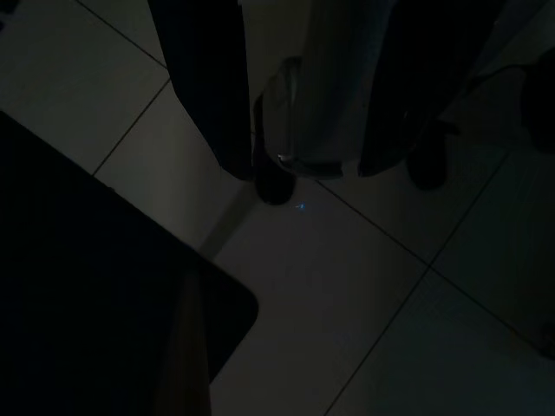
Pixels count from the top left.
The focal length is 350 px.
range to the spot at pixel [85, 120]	23.4 inches
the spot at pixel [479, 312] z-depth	24.5 inches
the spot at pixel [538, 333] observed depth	24.6 inches
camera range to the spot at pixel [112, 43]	23.3 inches
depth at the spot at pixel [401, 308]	24.3 inches
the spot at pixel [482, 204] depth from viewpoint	24.2 inches
